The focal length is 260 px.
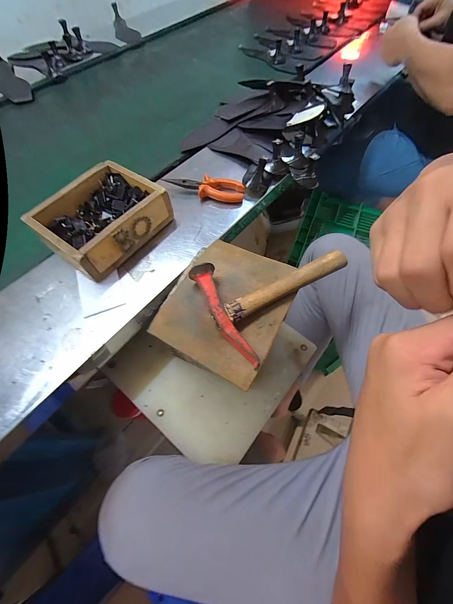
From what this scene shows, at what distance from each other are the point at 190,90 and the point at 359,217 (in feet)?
2.037

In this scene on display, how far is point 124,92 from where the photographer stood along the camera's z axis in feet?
2.374

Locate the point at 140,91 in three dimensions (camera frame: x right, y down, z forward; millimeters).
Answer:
(-243, -591, 728)

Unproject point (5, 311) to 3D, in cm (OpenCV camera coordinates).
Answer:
(-33.4, 1.5, 39.1)

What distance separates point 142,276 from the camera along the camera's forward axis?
1.365 ft

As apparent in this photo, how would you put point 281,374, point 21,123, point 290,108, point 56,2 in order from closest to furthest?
point 281,374, point 290,108, point 21,123, point 56,2

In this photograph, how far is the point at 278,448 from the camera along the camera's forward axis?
2.099 ft

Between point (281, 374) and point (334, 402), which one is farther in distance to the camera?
point (334, 402)

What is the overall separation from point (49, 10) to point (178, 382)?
202.6 cm

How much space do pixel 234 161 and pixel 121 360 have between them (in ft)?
1.512

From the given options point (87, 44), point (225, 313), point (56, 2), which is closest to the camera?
point (225, 313)

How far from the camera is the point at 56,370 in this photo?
34.9 centimetres

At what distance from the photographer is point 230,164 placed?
0.550m

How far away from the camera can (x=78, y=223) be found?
43.9 centimetres

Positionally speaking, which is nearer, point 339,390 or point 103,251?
point 103,251

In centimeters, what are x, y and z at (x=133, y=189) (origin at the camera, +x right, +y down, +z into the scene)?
(-16.1, -19.5, 44.9)

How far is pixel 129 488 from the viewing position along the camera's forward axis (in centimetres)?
32.2

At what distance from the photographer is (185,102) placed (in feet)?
2.371

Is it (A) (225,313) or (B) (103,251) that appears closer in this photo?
(A) (225,313)

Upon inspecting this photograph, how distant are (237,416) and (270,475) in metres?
0.094

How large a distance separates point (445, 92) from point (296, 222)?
0.708 meters

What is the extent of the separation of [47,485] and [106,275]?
84.8 centimetres

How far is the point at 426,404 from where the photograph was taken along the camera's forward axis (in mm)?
121
